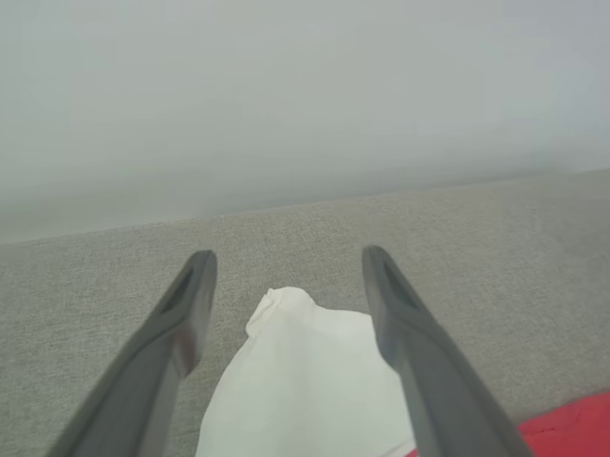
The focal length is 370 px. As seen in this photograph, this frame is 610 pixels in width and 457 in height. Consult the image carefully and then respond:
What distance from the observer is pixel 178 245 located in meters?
0.276

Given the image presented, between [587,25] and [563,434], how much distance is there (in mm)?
441

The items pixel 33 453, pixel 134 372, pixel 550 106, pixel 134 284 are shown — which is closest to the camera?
pixel 134 372

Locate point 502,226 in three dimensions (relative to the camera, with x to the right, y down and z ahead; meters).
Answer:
(0.174, -0.001, 0.322)

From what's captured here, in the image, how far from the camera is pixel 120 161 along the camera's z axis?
42.0 centimetres

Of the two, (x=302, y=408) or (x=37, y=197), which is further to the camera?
(x=37, y=197)

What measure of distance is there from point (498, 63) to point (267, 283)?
1.247 feet

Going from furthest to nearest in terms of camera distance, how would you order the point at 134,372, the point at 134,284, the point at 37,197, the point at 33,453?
the point at 37,197 → the point at 134,284 → the point at 33,453 → the point at 134,372

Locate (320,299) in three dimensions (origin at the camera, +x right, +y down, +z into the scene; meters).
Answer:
(0.010, 0.048, 0.251)

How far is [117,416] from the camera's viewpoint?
0.194 ft

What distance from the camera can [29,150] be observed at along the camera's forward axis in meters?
0.387

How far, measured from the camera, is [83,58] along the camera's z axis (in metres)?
0.327

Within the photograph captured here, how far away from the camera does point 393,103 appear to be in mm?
435

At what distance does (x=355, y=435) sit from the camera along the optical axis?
198 millimetres

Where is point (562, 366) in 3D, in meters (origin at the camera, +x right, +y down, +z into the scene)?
(0.171, 0.092, 0.237)

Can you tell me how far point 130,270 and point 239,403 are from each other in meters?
0.121

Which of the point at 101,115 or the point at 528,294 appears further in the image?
the point at 101,115

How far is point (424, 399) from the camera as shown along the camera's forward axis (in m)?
0.065

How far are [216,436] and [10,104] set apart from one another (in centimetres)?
36.2

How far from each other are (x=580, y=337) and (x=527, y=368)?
2.22 inches

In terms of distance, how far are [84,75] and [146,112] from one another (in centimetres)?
6.2

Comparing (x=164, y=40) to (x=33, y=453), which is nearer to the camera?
(x=33, y=453)

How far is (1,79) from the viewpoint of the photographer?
325 millimetres
